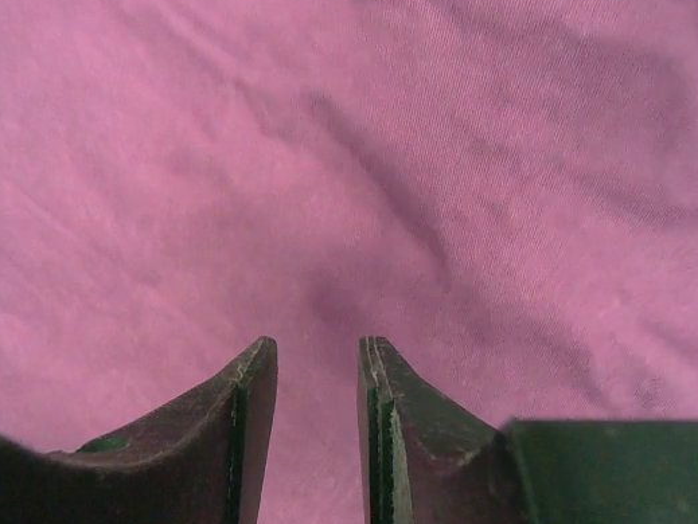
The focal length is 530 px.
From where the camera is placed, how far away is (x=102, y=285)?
19.1 cm

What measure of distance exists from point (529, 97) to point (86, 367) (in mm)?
184

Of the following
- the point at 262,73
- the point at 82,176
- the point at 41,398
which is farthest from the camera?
the point at 41,398

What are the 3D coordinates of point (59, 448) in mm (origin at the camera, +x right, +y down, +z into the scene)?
(-123, 79, 218)

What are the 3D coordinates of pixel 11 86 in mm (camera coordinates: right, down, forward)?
(-111, -58, 175)

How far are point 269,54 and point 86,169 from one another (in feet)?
0.247

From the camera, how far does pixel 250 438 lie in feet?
0.331

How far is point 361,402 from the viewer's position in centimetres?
13.2

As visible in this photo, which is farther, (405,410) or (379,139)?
(379,139)

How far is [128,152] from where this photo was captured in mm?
174

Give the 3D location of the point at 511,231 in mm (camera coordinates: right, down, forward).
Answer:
(49, -9, 160)

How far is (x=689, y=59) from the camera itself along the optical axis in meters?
0.139

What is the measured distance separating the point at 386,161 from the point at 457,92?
0.028 metres

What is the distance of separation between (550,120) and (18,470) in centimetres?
14.9

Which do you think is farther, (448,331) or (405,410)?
(448,331)

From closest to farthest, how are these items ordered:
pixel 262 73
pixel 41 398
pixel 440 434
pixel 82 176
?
pixel 440 434 < pixel 262 73 < pixel 82 176 < pixel 41 398

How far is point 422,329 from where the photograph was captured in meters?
0.175

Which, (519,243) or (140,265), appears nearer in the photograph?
(519,243)

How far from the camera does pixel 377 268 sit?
0.560ft

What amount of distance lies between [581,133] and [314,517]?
0.555 feet

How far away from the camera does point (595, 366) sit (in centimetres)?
16.8

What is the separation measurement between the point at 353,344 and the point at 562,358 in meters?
0.068

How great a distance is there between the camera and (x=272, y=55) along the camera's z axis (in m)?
0.156
